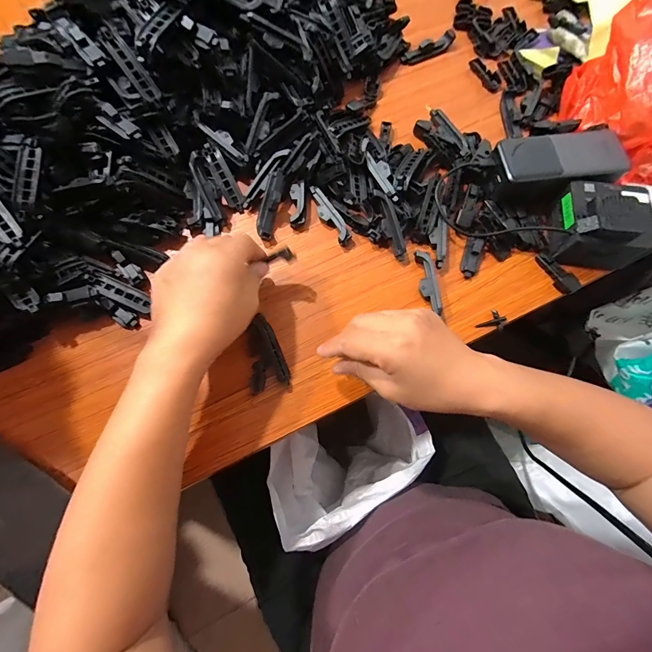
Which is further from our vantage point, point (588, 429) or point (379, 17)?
point (379, 17)

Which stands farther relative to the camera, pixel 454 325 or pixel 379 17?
pixel 379 17

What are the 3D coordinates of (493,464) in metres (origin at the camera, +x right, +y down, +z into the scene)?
(0.236, 0.195, 0.481)

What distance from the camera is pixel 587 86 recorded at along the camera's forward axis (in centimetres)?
39.1

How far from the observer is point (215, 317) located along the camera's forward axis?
240 mm

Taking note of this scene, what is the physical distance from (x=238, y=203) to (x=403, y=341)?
0.808 feet

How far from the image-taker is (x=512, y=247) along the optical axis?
0.363 metres

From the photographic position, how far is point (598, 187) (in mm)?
339

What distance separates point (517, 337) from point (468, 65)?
492mm

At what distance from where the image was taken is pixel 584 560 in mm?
193

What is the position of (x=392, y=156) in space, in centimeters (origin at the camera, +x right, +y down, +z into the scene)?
(7.5, -19.0, 38.4)

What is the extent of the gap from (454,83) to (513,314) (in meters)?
0.315

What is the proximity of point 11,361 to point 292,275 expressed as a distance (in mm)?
274

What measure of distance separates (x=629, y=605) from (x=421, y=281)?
25.9cm

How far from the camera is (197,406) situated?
316mm

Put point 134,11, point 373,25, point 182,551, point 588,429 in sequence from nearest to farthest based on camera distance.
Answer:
point 588,429 → point 134,11 → point 373,25 → point 182,551

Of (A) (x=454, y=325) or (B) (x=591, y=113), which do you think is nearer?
(A) (x=454, y=325)

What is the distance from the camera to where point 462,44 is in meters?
0.458

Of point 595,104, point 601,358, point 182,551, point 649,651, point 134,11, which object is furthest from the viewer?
point 182,551

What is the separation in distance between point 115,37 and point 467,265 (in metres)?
0.399

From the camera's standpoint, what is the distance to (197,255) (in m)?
0.245

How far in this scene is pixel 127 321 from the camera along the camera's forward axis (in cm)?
33.0

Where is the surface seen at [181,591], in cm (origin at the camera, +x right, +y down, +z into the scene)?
(-31.6, 58.0, 74.4)
